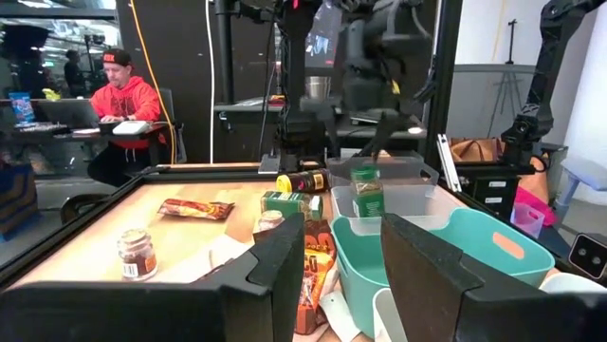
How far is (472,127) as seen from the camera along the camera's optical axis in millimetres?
1356

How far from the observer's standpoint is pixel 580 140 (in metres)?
2.495

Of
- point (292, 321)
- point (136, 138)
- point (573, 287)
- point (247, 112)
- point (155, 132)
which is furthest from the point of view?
point (155, 132)

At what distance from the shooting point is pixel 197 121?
3.155 metres

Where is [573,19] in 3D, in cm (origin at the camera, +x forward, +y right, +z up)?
(68.3, 59.9, 34.8)

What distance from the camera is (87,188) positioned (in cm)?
310.1

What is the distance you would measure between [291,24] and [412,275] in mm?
672

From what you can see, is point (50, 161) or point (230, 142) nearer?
point (230, 142)

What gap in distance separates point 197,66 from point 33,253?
2.925 meters

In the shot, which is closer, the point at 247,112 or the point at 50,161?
the point at 247,112

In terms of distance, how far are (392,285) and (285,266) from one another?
3.8 cm

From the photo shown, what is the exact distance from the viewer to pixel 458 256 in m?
0.071

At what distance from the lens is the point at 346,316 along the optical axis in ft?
1.053

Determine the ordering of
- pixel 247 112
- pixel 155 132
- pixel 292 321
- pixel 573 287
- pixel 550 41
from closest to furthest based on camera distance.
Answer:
pixel 292 321 → pixel 573 287 → pixel 550 41 → pixel 247 112 → pixel 155 132

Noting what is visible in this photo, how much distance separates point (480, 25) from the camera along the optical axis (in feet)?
9.697

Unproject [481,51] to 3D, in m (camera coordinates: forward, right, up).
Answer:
(3.009, 1.730, 1.215)

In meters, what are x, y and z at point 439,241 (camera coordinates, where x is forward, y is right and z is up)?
(0.080, 0.035, -0.017)

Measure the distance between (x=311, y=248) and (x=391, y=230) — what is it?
220mm

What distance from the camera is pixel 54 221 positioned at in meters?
2.762

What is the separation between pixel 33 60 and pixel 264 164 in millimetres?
3625

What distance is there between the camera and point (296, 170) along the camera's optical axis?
760 millimetres

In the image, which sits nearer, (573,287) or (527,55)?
(573,287)

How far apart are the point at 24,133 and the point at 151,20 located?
1.565 meters
